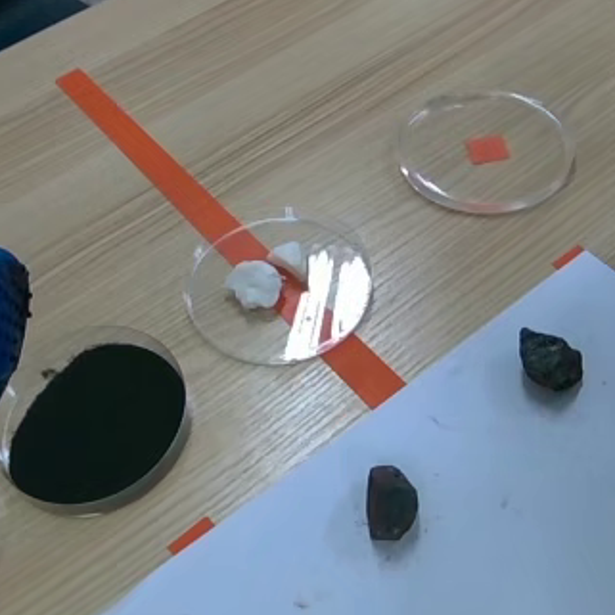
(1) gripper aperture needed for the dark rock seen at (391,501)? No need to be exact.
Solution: About 18 millimeters across.
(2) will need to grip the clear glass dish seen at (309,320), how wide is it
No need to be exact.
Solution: It measures about 87 millimeters.
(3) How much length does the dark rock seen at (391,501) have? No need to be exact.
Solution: 26 millimeters, roughly.
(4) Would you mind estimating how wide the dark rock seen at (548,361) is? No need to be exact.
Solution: Around 23 millimeters across.
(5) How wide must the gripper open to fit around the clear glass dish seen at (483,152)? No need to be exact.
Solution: Somewhere near 87 millimeters.
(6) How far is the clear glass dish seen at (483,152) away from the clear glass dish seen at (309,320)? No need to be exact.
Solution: The distance is about 135 millimeters.
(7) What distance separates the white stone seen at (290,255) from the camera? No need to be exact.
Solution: About 347 millimeters.
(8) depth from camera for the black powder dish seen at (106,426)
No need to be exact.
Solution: Approximately 316 millimeters.
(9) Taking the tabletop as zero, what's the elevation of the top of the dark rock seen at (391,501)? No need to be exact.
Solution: It reaches 15 millimeters.
